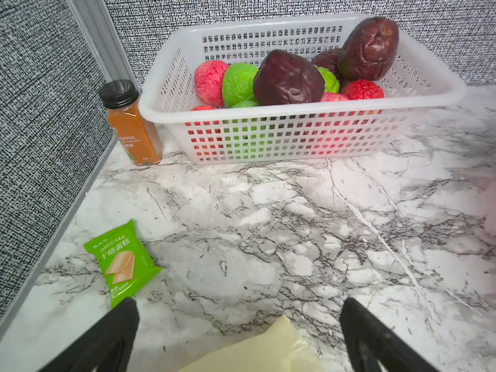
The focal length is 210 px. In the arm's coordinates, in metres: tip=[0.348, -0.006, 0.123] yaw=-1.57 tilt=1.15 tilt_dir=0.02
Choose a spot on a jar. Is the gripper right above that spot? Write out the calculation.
Jar: at (131, 129)
Where the gripper would land: (241, 338)
Gap right in the picture ≈ -0.134 m
Gap up in the picture ≈ 0.205 m
Picture right, in the arm's axes = (cos(yaw), sin(yaw)) = (cos(-1.57), sin(-1.57)) = (0.001, -1.000)
Picture up, in the arm's axes = (-sin(yaw), cos(yaw)) = (1.000, 0.001)
Move = gap right · picture right + gap up · picture up = -0.134 · (0.001, -1.000) + 0.205 · (1.000, 0.001) = (0.205, 0.134) m
Goal = tip + move = (0.348, -0.006) + (0.205, 0.134) = (0.553, 0.128) m
Length of the move = √(0.205² + 0.134²) = 0.245 m
Lined up (within 0.02 m)? 0.245 ≥ 0.02, so no
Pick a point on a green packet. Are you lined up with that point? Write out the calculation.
Green packet: at (121, 263)
Where the gripper would land: (241, 338)
Gap right in the picture ≈ -0.122 m
Gap up in the picture ≈ 0.060 m
Picture right, in the arm's axes = (cos(yaw), sin(yaw)) = (cos(-1.57), sin(-1.57)) = (0.001, -1.000)
Picture up, in the arm's axes = (-sin(yaw), cos(yaw)) = (1.000, 0.001)
Move = gap right · picture right + gap up · picture up = -0.122 · (0.001, -1.000) + 0.060 · (1.000, 0.001) = (0.060, 0.122) m
Goal = tip + move = (0.348, -0.006) + (0.060, 0.122) = (0.408, 0.116) m
Length of the move = √(0.060² + 0.122²) = 0.136 m
Lined up (within 0.02 m)? 0.136 ≥ 0.02, so no
